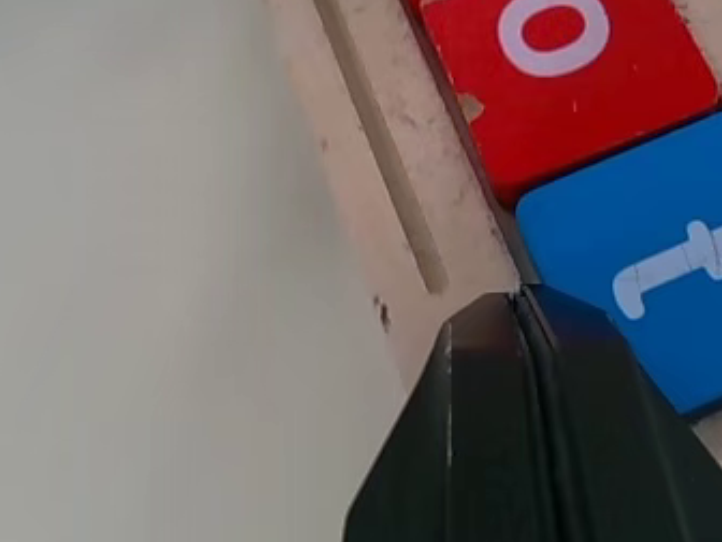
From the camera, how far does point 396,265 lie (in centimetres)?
11.0

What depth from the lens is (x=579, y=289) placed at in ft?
0.32

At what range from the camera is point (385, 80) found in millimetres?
117

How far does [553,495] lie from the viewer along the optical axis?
61mm

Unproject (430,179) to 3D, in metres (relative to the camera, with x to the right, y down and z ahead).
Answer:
(0.009, -0.012, 0.112)

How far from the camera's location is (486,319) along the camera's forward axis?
0.265ft

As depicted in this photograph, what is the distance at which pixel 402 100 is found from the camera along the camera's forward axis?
0.12 metres

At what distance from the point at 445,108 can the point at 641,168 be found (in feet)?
0.10

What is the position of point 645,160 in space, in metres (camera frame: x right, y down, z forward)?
(0.034, -0.013, 0.099)

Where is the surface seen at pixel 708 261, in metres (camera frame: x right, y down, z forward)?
(0.040, -0.001, 0.094)

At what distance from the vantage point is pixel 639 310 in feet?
0.31

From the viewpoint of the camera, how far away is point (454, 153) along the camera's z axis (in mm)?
113

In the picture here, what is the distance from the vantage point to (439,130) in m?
0.11
